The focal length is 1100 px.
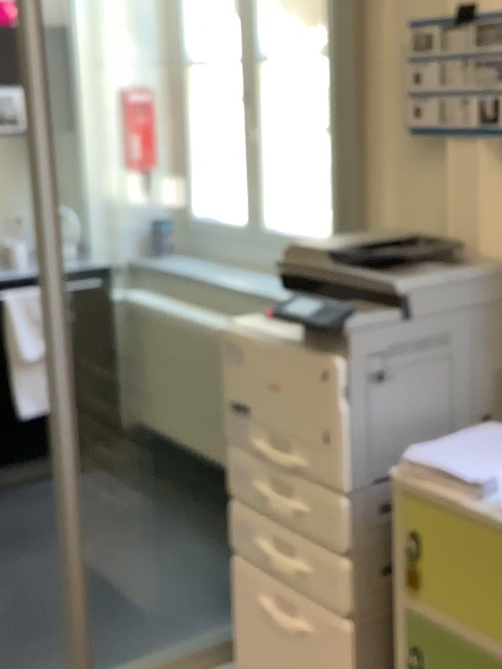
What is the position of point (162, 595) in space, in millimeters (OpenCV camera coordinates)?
(-281, 840, 3561)

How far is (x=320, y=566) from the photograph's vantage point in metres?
2.53

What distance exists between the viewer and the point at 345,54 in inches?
122

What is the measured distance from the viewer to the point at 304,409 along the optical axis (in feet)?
8.05

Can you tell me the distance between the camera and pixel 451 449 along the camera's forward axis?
234 cm

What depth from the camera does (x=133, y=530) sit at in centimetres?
415

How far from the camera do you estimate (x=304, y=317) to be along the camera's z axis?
2.44m

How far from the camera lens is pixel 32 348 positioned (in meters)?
4.58

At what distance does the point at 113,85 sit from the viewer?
16.1ft

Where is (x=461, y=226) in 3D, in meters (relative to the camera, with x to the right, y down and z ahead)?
(0.55, -0.28, 2.81)

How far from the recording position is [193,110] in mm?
4809

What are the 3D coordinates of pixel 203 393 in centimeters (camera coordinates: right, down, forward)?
(-20, 25, 466)
